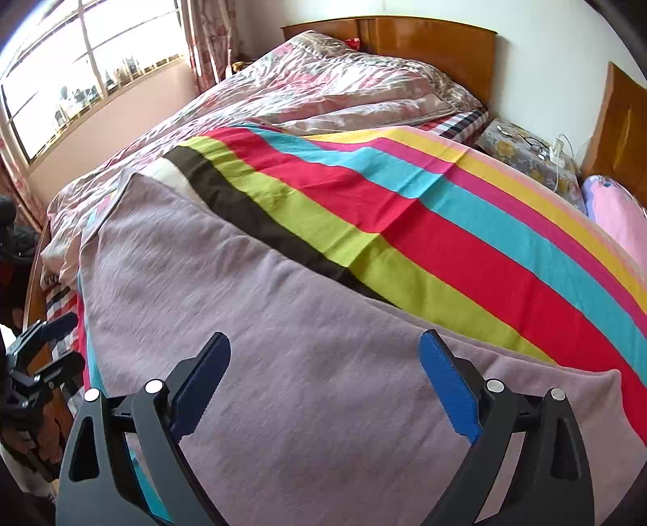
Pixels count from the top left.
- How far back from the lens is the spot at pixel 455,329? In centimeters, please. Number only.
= 15.7
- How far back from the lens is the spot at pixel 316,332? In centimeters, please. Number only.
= 15.1
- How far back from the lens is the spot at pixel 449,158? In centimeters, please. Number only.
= 27.8
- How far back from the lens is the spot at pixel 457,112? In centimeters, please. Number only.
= 81.4
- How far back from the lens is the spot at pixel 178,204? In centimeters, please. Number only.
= 22.3
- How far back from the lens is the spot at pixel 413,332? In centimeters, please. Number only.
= 14.1
